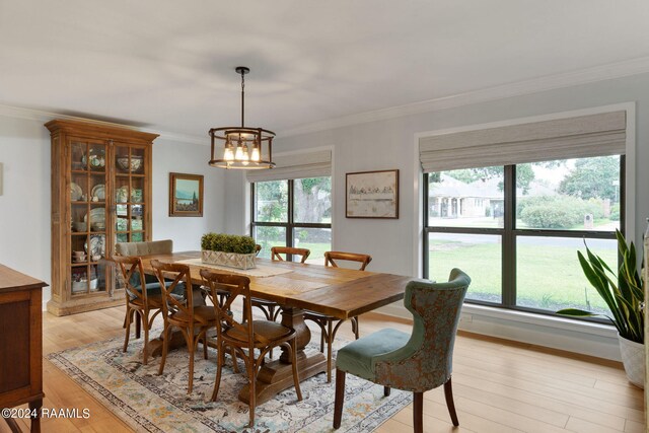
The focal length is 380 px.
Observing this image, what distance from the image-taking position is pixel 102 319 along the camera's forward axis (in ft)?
13.8

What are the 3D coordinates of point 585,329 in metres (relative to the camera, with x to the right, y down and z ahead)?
(2.22, 0.96, 3.23)

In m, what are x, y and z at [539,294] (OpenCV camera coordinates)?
(2.01, 0.73, 3.55)

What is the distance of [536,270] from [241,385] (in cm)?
282

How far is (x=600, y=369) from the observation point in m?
2.98

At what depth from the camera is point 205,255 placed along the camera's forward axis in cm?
327

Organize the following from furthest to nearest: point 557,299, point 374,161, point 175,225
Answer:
point 175,225 → point 374,161 → point 557,299

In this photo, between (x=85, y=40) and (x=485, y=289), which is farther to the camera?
(x=485, y=289)

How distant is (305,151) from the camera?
514cm

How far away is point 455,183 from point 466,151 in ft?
1.34

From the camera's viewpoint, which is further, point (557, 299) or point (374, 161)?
point (374, 161)

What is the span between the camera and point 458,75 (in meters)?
3.23

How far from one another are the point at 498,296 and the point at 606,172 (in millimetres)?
1458

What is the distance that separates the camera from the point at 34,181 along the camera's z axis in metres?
4.39

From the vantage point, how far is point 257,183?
603 centimetres

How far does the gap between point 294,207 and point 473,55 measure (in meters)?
3.29

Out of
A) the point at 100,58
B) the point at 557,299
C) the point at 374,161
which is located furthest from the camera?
the point at 374,161

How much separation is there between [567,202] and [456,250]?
44.1 inches

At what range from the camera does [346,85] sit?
348 centimetres

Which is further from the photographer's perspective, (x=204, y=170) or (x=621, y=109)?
(x=204, y=170)

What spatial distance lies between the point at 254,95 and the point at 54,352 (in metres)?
2.92

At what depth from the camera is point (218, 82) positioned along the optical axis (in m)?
3.37

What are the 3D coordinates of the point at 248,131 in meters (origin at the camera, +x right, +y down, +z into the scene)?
(-0.54, -0.61, 2.73)
